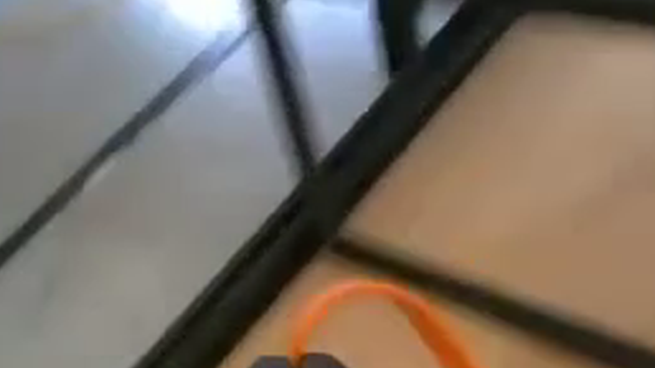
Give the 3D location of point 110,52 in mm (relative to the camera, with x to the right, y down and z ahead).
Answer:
(-618, -374, 2303)

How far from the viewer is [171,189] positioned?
1797mm

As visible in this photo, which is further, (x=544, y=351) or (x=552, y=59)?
(x=552, y=59)

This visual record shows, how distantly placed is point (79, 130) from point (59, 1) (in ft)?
2.547

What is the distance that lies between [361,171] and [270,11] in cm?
12.5

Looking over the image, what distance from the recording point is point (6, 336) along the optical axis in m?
1.568

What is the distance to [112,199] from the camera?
1.811 m

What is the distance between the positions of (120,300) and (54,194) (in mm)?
432

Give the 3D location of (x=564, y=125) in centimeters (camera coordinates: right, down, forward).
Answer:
(10.9, -2.7, 40.9)

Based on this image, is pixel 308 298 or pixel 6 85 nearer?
pixel 308 298

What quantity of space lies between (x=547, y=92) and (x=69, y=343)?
4.221ft

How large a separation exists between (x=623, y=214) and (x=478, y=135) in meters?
0.083

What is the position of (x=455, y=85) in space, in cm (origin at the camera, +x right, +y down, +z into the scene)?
(6.5, -5.1, 44.7)

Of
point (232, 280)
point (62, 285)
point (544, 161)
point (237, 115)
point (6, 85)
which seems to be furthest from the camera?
point (6, 85)

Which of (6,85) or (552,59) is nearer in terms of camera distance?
(552,59)

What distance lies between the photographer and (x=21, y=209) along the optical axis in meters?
1.864

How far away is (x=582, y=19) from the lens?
0.221m

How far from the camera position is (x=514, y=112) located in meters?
0.424

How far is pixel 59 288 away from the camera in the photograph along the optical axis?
163.4cm

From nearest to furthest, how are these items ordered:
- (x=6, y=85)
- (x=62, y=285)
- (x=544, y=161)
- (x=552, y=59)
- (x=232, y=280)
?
(x=232, y=280)
(x=544, y=161)
(x=552, y=59)
(x=62, y=285)
(x=6, y=85)

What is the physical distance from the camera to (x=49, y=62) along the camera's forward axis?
2.352m

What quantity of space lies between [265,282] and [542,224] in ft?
0.398

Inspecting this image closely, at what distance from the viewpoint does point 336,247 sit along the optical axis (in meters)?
0.378
